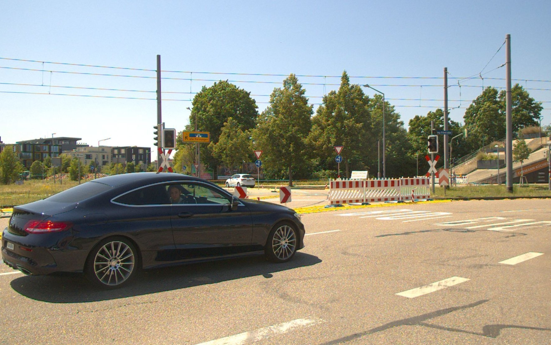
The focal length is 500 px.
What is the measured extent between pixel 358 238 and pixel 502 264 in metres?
3.35

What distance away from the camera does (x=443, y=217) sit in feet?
50.9

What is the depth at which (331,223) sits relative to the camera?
45.3 ft

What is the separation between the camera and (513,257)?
8.49 meters

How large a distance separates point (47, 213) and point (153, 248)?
1.38 m

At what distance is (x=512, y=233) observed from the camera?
1173cm

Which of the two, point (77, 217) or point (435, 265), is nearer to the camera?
point (77, 217)

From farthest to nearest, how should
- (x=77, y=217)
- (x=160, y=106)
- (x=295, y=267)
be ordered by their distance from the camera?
(x=160, y=106) → (x=295, y=267) → (x=77, y=217)

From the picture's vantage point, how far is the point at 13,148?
7894cm

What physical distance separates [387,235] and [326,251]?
8.97ft

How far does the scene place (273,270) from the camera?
24.6 feet

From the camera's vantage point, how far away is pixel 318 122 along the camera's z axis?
58115 millimetres

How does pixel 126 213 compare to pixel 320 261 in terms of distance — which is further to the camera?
pixel 320 261

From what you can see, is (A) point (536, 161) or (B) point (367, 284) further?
(A) point (536, 161)

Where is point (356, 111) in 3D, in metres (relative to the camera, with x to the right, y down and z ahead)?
(8.90, -6.36, 55.07)

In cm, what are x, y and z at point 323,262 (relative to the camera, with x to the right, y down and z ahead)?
(78, 139, 814)

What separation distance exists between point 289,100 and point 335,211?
44.8 meters

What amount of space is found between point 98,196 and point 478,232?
30.0ft

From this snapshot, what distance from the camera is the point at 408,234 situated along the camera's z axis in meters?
11.6

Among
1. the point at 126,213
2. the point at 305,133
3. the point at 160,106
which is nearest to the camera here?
the point at 126,213

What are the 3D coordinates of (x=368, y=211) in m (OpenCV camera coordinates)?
(3.24, 1.29, 17.52)

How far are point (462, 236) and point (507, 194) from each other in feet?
51.3

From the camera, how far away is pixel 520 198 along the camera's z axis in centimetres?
2418
